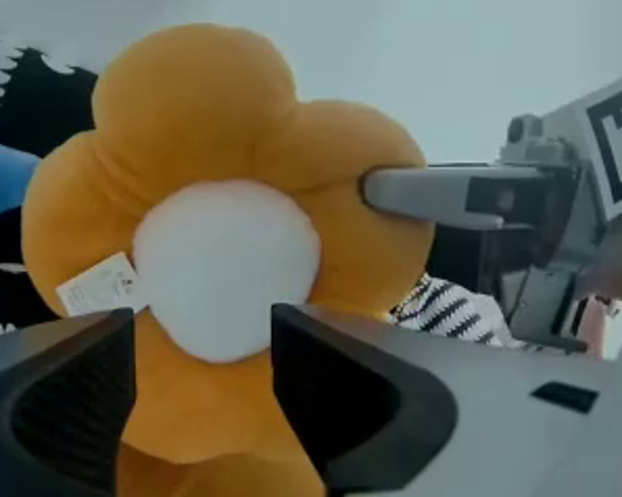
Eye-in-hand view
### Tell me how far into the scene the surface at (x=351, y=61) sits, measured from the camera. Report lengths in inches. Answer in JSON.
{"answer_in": 18.5}

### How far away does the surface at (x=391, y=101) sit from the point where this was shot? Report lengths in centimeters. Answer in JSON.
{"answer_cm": 57.9}

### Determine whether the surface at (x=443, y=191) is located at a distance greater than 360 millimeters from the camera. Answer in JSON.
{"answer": false}

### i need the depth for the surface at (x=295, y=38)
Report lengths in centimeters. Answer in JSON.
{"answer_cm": 39.3}

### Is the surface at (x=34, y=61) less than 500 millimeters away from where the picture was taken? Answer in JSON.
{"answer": true}

